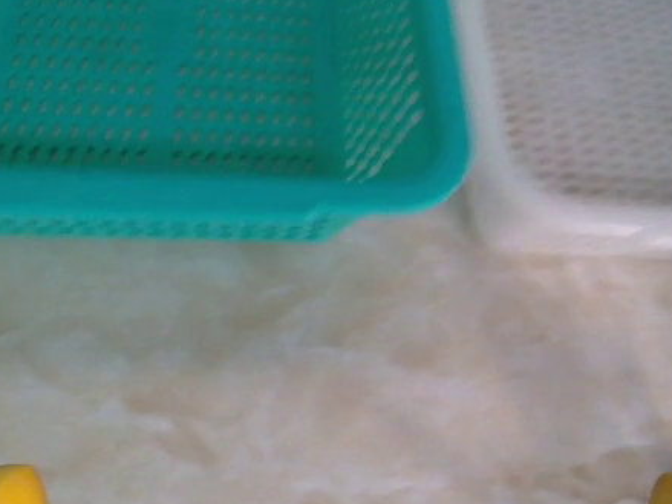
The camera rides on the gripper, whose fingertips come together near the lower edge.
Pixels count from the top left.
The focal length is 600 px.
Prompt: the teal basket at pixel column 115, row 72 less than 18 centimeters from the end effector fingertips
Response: Nope

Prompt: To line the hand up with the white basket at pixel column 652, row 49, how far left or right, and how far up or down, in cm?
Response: Lining up the fingers on the white basket at pixel column 652, row 49 means moving them 20.9 centimeters right and 3.5 centimeters up.

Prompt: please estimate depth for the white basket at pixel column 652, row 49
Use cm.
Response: The camera's distance to the white basket at pixel column 652, row 49 comes out to 40.9 centimeters.

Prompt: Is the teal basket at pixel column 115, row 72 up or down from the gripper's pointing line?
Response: In the gripper's frame, the vertical direction toward the teal basket at pixel column 115, row 72 is up.

